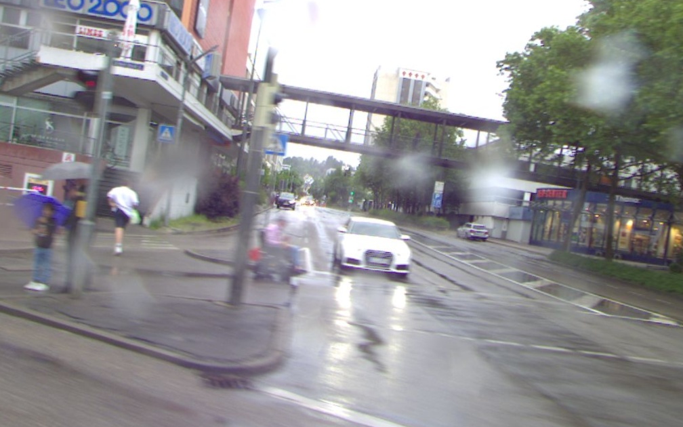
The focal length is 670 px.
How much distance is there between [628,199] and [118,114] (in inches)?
1639

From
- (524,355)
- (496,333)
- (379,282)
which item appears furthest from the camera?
(379,282)

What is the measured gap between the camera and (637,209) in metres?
54.8

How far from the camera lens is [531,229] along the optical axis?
65.9 metres

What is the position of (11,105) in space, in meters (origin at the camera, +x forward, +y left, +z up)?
(31.88, 15.74, 4.94)

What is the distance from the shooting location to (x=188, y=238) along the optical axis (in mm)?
23605

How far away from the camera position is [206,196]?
32.4 m

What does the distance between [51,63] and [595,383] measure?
2349 cm

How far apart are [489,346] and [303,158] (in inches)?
393

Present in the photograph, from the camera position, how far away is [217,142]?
47197 millimetres

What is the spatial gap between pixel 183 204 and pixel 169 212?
161 inches

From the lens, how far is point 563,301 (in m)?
17.0

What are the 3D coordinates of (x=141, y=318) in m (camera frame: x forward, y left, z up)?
(7.94, 2.38, -1.20)

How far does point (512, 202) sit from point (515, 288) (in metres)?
59.1

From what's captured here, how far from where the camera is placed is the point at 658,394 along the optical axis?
295 inches

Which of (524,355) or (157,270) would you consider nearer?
(524,355)

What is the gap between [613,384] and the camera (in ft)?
25.2

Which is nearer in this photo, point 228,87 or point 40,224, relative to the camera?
point 40,224

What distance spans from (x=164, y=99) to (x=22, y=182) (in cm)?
745

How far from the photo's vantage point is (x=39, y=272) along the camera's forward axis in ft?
31.5

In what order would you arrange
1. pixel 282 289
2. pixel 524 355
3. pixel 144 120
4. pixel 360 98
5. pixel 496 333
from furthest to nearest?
1. pixel 360 98
2. pixel 144 120
3. pixel 282 289
4. pixel 496 333
5. pixel 524 355

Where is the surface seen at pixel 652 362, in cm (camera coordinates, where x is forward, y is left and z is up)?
(950, -442, -205)
